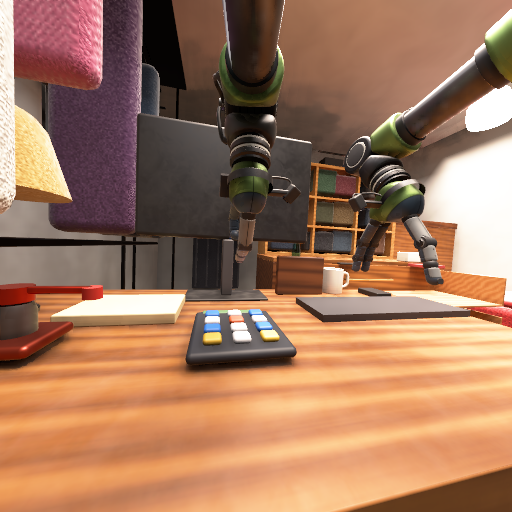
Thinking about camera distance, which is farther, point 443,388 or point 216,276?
point 216,276

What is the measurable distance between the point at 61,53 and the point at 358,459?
84.1 centimetres

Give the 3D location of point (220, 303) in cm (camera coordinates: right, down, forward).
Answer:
(-10.3, 13.8, 58.4)

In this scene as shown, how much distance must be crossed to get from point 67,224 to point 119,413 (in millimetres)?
735

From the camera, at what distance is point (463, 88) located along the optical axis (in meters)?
0.27

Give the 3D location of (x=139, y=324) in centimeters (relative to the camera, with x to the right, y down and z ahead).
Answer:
(-23.5, 13.8, 40.6)

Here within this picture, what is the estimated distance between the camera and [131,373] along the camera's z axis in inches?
10.21

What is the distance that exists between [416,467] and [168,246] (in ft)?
11.07

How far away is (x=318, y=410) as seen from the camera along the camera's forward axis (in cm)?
21.4

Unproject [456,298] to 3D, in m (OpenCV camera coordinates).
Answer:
(1.548, 0.328, 1.552)

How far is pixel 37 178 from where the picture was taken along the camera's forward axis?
0.39 metres

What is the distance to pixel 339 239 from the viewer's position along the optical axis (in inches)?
86.34

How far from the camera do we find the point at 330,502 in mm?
137

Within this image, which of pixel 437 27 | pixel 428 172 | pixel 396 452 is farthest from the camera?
pixel 428 172

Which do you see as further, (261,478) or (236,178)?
(236,178)

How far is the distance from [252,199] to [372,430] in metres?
0.28

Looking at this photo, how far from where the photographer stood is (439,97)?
286mm

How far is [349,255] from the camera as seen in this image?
218.5 cm

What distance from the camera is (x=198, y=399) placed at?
22.2cm

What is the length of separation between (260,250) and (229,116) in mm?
1893

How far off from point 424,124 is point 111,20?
99.7 centimetres

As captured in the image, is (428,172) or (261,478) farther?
(428,172)

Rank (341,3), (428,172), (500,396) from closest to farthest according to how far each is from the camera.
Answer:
(500,396)
(341,3)
(428,172)
